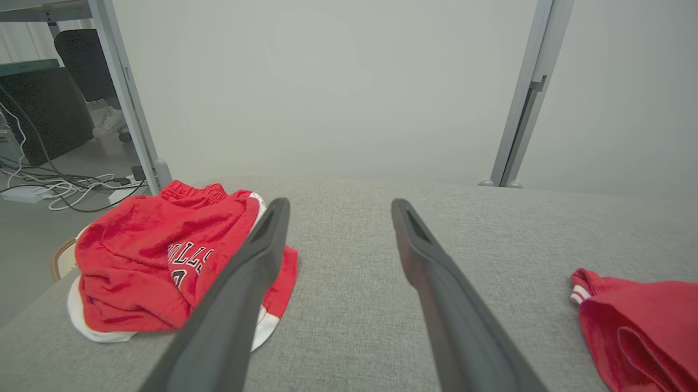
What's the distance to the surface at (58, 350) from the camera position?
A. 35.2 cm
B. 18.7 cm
B. 18.7 cm
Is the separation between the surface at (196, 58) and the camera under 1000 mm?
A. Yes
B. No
A. Yes
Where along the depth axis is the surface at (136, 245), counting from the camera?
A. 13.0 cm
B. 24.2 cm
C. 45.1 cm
B. 24.2 cm
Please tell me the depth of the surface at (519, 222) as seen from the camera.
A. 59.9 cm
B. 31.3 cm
B. 31.3 cm
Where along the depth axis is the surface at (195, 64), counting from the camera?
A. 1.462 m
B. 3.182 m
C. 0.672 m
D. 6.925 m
C. 0.672 m
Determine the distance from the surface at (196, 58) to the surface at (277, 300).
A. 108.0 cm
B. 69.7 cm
B. 69.7 cm
